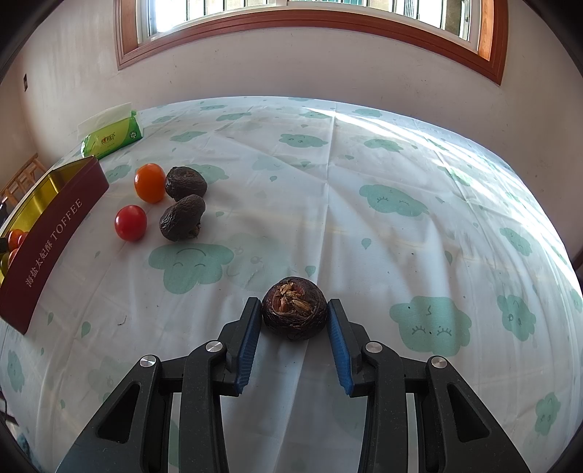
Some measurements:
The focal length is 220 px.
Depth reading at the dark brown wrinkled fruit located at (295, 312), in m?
approximately 0.107 m

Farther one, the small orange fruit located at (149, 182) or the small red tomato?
the small orange fruit

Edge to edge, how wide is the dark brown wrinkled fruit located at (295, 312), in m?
approximately 0.034 m

